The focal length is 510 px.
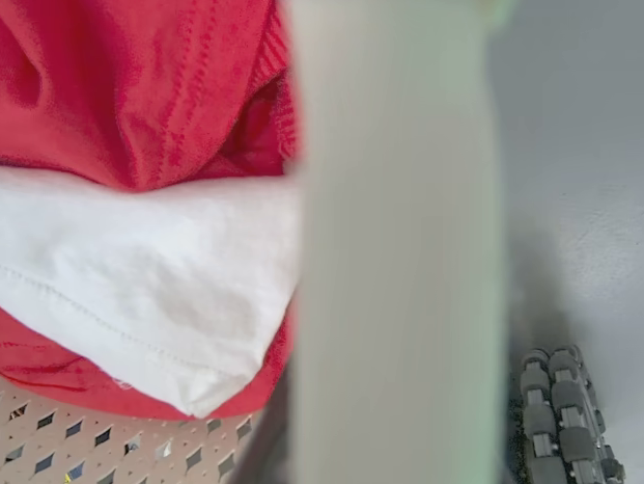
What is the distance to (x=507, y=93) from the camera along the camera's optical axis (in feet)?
1.161

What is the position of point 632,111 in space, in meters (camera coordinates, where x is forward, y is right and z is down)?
(0.332, 0.206, -0.087)

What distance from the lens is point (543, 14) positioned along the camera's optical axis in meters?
0.328

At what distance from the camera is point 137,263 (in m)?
0.170

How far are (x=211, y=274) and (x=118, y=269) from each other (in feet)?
0.097

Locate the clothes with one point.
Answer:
[89,125]

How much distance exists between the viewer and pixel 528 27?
1.094 ft

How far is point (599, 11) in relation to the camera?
31.8cm

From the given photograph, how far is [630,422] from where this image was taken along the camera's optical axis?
428mm

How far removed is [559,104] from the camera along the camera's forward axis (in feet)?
1.133

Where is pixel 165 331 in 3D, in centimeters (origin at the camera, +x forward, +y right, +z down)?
(17.0, -5.2, 3.0)

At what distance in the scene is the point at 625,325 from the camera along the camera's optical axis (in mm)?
393
